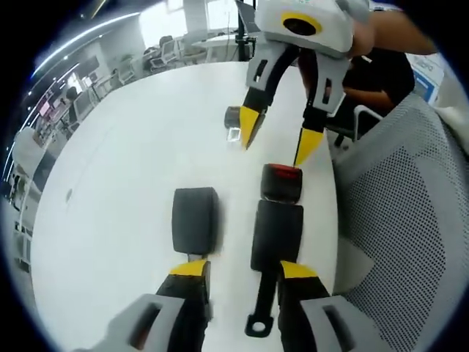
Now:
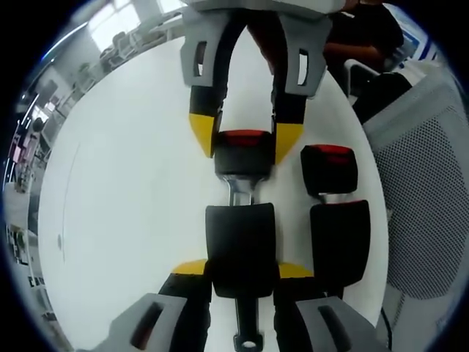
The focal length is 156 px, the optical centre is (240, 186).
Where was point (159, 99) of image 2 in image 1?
[184, 113]
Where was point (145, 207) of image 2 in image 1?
[152, 180]
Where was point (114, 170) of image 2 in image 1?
[138, 152]
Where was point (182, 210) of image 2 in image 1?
[176, 187]
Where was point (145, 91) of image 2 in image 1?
[176, 103]
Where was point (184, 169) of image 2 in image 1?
[186, 163]
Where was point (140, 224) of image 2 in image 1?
[145, 190]
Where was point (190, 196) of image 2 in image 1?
[184, 179]
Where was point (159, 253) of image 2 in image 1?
[150, 211]
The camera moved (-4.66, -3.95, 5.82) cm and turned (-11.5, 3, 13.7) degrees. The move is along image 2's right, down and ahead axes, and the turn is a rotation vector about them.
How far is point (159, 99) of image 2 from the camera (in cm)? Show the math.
In image 1: (184, 113)
Lens distortion: too large to triangulate
Depth ≈ 19.4 cm
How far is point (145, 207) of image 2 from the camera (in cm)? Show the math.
In image 1: (152, 180)
Lens distortion: too large to triangulate
Depth ≈ 14.4 cm
